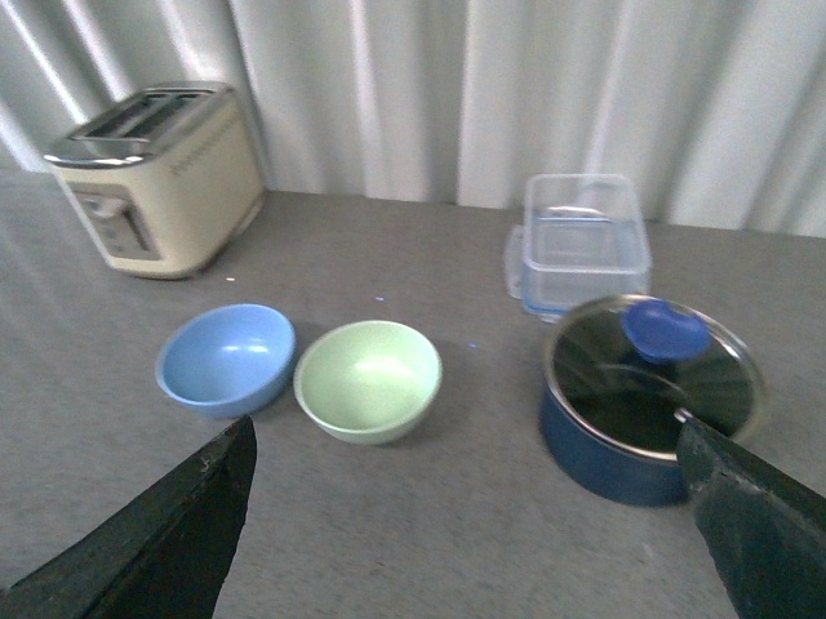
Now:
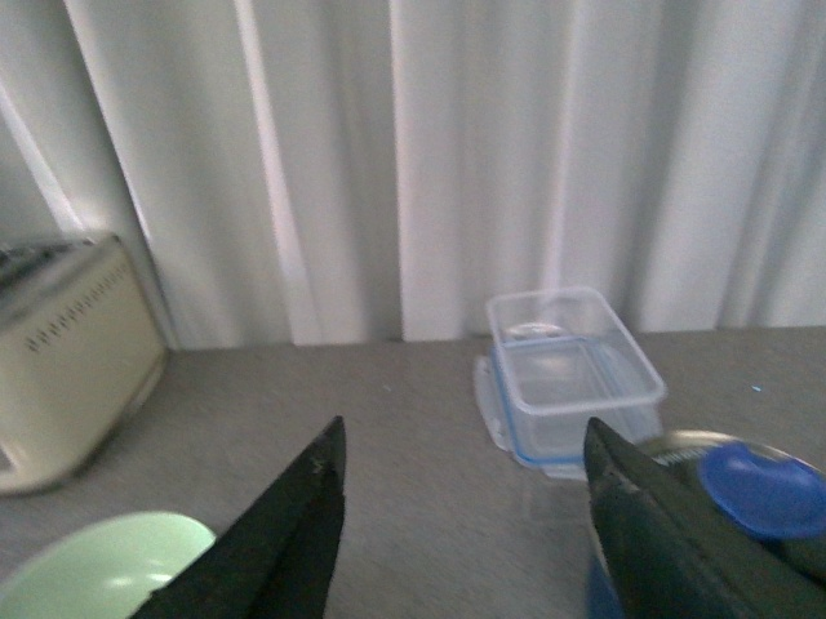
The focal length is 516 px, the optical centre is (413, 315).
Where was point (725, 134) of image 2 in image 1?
[787, 39]
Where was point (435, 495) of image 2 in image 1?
[454, 321]
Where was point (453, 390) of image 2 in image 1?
[488, 249]
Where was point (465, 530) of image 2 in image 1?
[470, 347]
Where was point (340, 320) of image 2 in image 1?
[406, 180]
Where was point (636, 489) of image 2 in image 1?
on the gripper
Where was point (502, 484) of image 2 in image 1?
[506, 321]
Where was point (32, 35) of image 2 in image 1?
out of view
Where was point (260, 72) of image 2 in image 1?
out of view
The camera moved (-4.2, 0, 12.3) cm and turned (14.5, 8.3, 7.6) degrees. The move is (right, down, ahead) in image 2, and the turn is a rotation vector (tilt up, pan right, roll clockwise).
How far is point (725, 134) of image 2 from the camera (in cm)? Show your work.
In image 1: (787, 39)
Lens distortion: small
Without the rotation = (787, 39) rotated by (-14.5, -8.3, -7.6) degrees = (630, 171)
Parallax in x = 630 - 725 = -95 px
Pixels from centre = 630 - 413 = 217 px
Depth = (focal length · move right - pixels from centre · move ahead) / parallax = (516 · (-4.2) - 217 · 12.3) / (-95) = (-2167.2 - 2669.1) / (-95) = -4836.3 / (-95) = 50.9 cm
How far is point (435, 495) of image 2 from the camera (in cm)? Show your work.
In image 1: (454, 321)
Lens distortion: small
Without the rotation = (454, 321) rotated by (-14.5, -8.3, -7.6) degrees = (388, 454)
Parallax in x = 388 - 435 = -47 px
Pixels from centre = 388 - 413 = -25 px
Depth = (focal length · move right - pixels from centre · move ahead) / parallax = (516 · (-4.2) - (-25) · 12.3) / (-47) = (-2167.2 - (-307.5)) / (-47) = -1859.7 / (-47) = 39.6 cm
